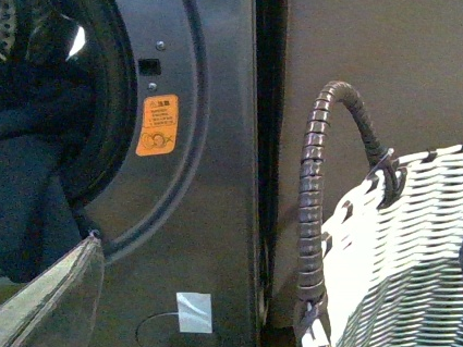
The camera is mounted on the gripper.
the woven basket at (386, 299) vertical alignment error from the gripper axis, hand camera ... down 24.5 centimeters
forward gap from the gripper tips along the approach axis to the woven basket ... 19.3 centimeters
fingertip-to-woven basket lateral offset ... right 12.7 centimeters
